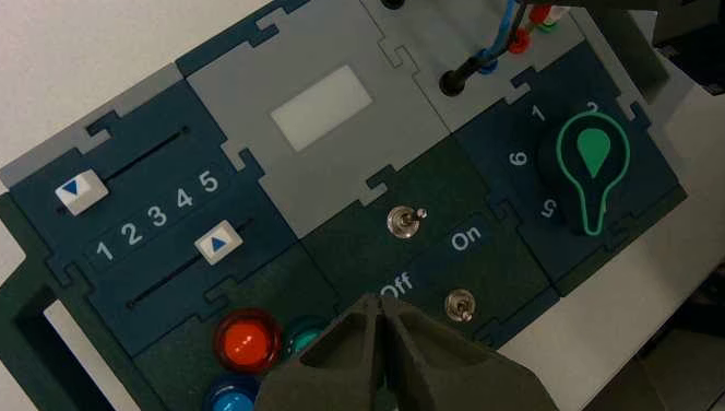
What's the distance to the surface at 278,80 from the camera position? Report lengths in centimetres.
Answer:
Roughly 24.1 centimetres from the viewpoint.
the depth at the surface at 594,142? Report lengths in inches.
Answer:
Looks like 9.6 inches.
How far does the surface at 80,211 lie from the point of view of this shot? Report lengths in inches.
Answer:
The camera is 8.4 inches from the surface at 80,211.
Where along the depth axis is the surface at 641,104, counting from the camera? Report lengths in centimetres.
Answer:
Approximately 27.4 centimetres.
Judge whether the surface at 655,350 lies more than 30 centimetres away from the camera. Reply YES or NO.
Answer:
YES.
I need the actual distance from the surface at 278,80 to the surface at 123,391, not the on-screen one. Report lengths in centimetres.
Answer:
That's roughly 22.0 centimetres.
